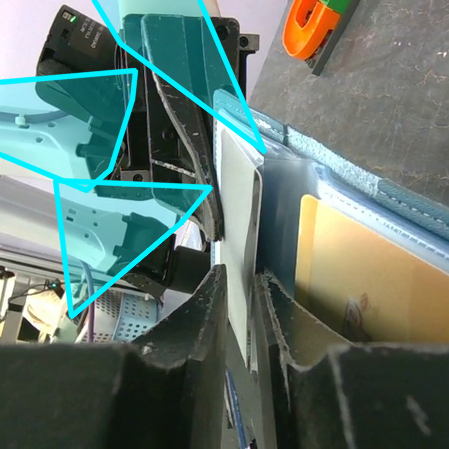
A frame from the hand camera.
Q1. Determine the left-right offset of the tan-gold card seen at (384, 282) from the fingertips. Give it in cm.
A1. 3.3 cm to the right

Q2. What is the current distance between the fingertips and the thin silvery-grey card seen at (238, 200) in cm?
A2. 2.6 cm

